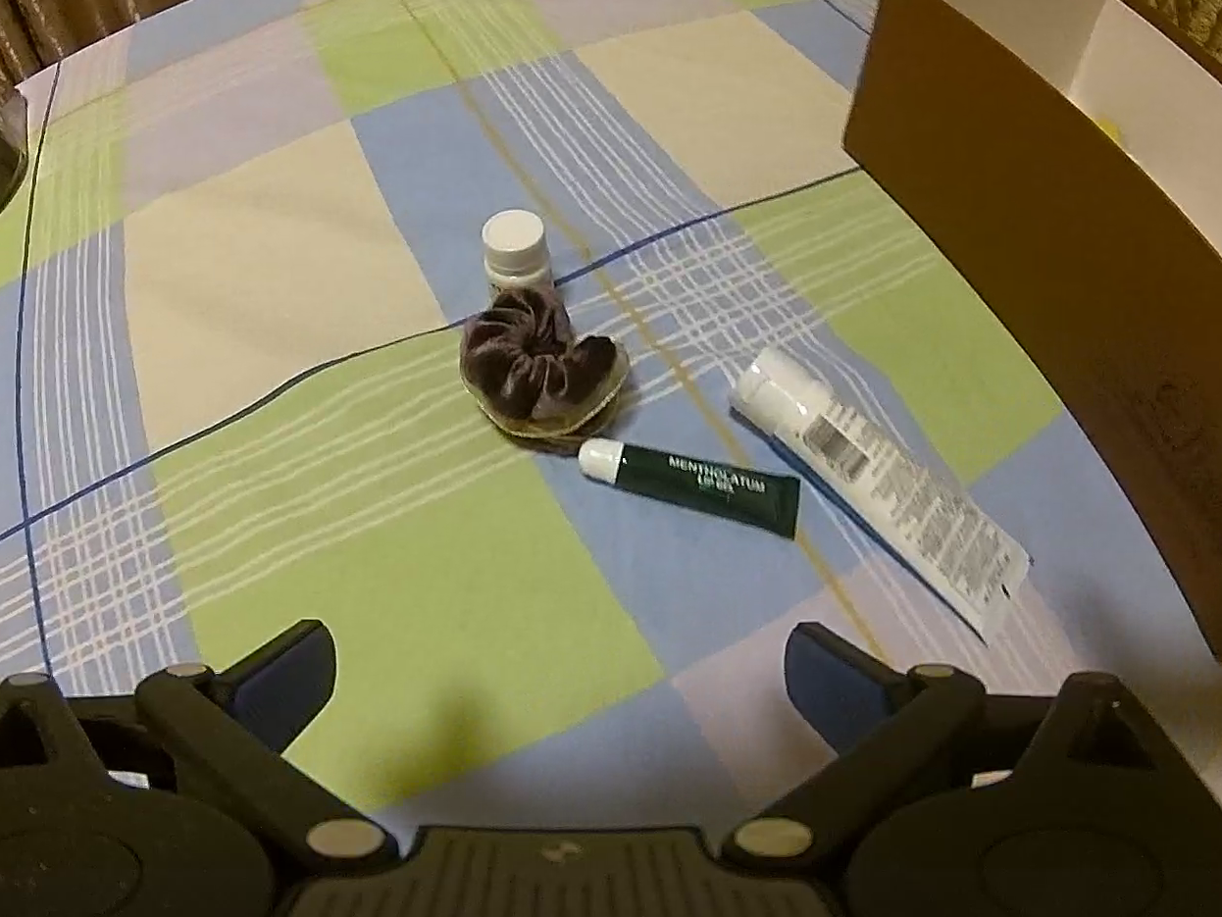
Prompt: For a person standing opposite the camera and facing it, which side of the dark scrunchie is the white tube seen at 874,480 on from their point of view, right or left?
Response: Left

Prompt: If the gripper were directly over the green Mentholatum tube seen at 690,488 but should be over the white tube seen at 874,480, which way should it shift to correct the error, right or left?
Response: Right

Prompt: For a loop over y counting up from 0 in top-left-origin pixel coordinates, which is reached first, the white-capped bottle seen at 516,249 or the white tube seen at 874,480?
Response: The white-capped bottle

